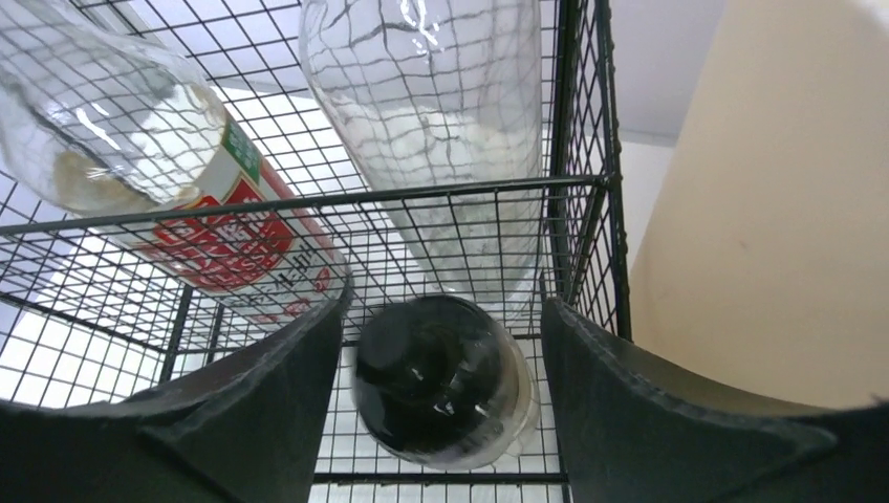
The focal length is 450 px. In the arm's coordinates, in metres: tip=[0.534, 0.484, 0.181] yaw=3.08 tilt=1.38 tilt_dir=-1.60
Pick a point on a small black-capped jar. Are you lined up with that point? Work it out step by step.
Small black-capped jar: pixel (442, 387)
Going straight down, the gripper lands at: (441, 309)
Offset right in the image ≈ 0.004 m
Offset up in the image ≈ -0.029 m
Image right, in the arm's axes = (cos(yaw), sin(yaw)) = (cos(3.08), sin(3.08)) = (-0.998, 0.062)
Image up, in the arm's axes = (-sin(yaw), cos(yaw)) = (-0.062, -0.998)
Move = offset right × image right + offset up × image up = 0.004 × (-0.998, 0.062) + (-0.029) × (-0.062, -0.998) = (-0.002, 0.029) m
New position = tip + move = (0.534, 0.484) + (-0.002, 0.029) = (0.532, 0.513) m
Length of the move = √((-0.002)² + 0.029²) = 0.029 m
Lined up (within 0.02 m)? 0.029 ≥ 0.02, so no
